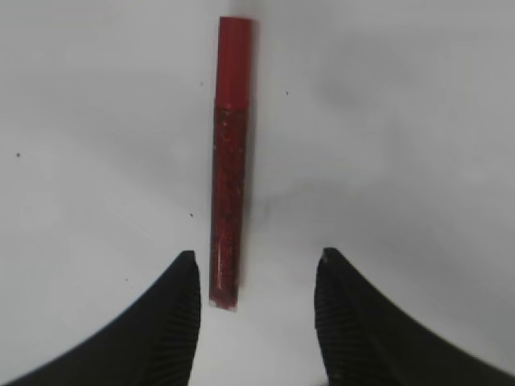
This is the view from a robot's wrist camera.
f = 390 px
In tool coordinates, the vertical delta from the gripper's pointing axis to the red glitter glue tube at <227, 161> is 13 millimetres up.
Projected onto the approach axis, the distance from the fingertips to the red glitter glue tube at <227, 161> comes to 51 millimetres.
Relative to my fingers, the red glitter glue tube at <227, 161> is on my left.
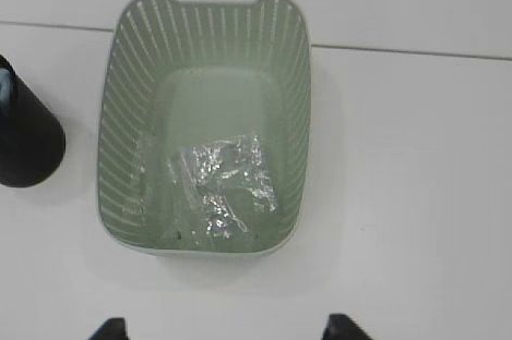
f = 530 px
Projected onto the approach axis, the distance from the fingertips to the crumpled plastic sheet at <221, 186> comes to 335 millimetres.
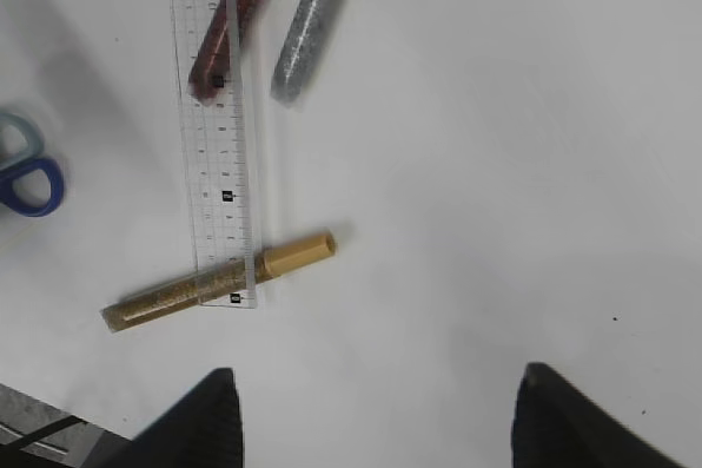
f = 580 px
Projected onto the approach axis, the distance from the fingertips to the gold glue pen at <218, 282> comes to 154 millimetres.
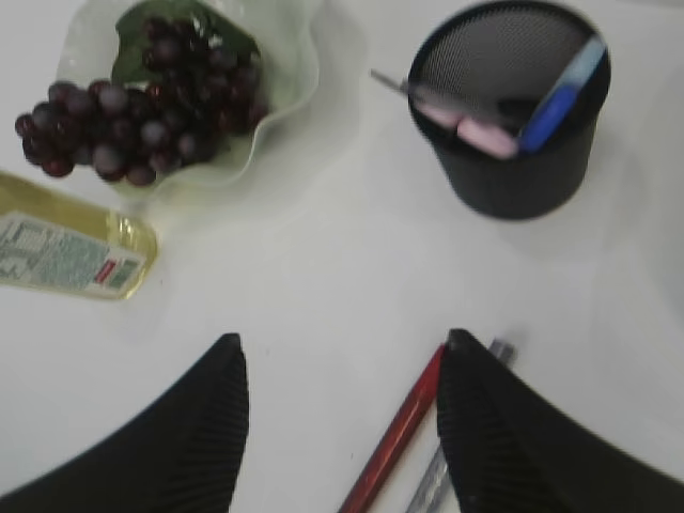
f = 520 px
Projected onto the approach axis, the distance from the fingertips to the red glue at <395, 438> comes to 113 millimetres.
